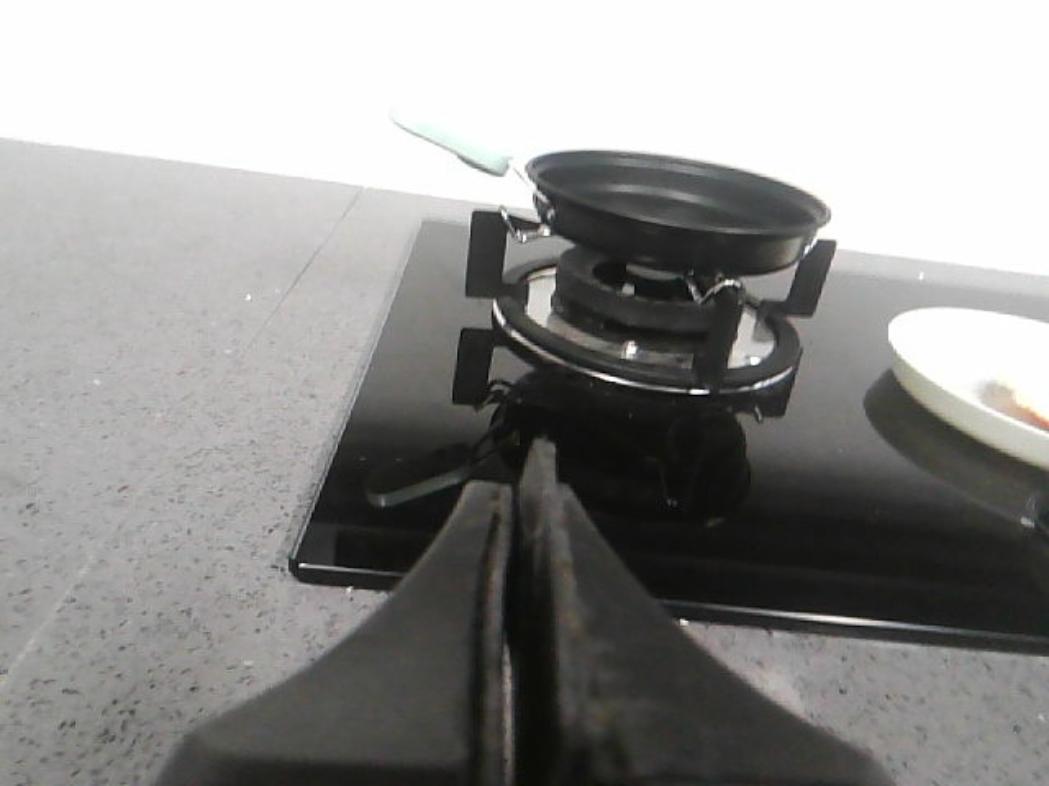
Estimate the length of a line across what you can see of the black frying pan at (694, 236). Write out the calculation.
Physical span ≈ 14.5 cm
Opposite edges: (534, 189), (814, 238)
Span in the image = √((814 - 534)² + (238 - 189)²) = 284 px
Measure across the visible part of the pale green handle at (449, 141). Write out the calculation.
Physical span ≈ 6.3 cm
Opposite edges: (390, 114), (507, 168)
Span in the image = √((507 - 390)² + (168 - 114)²) = 129 px
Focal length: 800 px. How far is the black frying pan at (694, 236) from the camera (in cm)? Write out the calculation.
Distance = focal length × physical span / span in the image = 800 × 14.5 / 284 = 40.8 cm
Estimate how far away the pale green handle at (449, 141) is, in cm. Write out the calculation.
Distance = focal length × physical span / span in the image = 800 × 6.3 / 129 = 39.1 cm
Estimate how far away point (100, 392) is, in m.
0.344
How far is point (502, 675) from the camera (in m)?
0.083
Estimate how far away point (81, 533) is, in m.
0.264
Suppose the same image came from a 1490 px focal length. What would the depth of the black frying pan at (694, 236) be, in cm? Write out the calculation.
Distance = focal length × physical span / span in the image = 1490 × 14.5 / 284 = 76.1 cm
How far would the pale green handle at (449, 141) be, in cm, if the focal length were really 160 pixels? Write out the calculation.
Distance = focal length × physical span / span in the image = 160 × 6.3 / 129 = 7.8 cm
